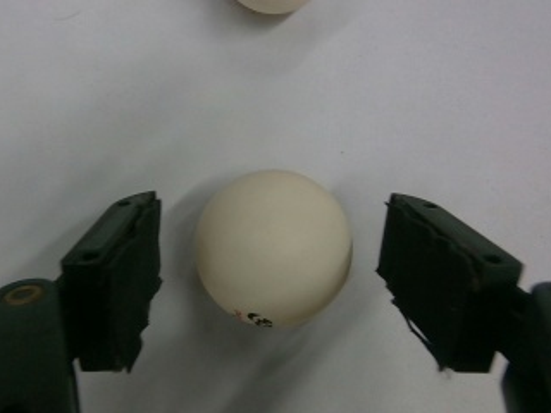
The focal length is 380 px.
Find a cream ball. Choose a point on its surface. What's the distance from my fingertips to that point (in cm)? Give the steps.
Where the fingertips would meet: pixel (269, 231), depth ≈ 11.4 cm
Cream ball: pixel (272, 246), depth ≈ 8.1 cm
Forward = object depth - fingertip depth = 8.1 - 11.4 = -3.3 cm
Right of the fingertips ≈ -0.2 cm
Down from the fingertips ≈ 0.1 cm
Distance = √(forward² + right² + down²) = √((-3.3)² + (-0.2)² + 0.1²) = 3.3 cm
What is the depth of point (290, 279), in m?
0.08
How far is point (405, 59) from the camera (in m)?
0.13
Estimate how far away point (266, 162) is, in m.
0.12
